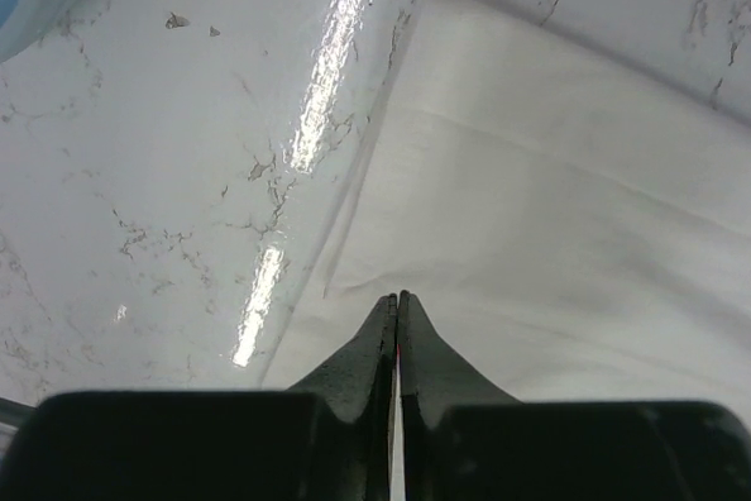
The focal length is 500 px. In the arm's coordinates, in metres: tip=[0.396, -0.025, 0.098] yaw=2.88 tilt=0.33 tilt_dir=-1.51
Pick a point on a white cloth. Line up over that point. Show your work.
White cloth: pixel (592, 233)
Where the gripper would land: (418, 183)
Gap right in the image ≈ 0.079 m
Gap up in the image ≈ -0.022 m
Image right, in the arm's axes = (cos(yaw), sin(yaw)) = (cos(2.88), sin(2.88)) = (-0.966, 0.259)
Image up, in the arm's axes = (-sin(yaw), cos(yaw)) = (-0.259, -0.966)
Move = gap right × image right + gap up × image up = 0.079 × (-0.966, 0.259) + (-0.022) × (-0.259, -0.966) = (-0.071, 0.042) m
Goal = tip + move = (0.396, -0.025) + (-0.071, 0.042) = (0.325, 0.017) m
Distance to move = √((-0.071)² + 0.042²) = 0.082 m
Lined up before the move (within 0.02 m)? 0.082 ≥ 0.02, so no
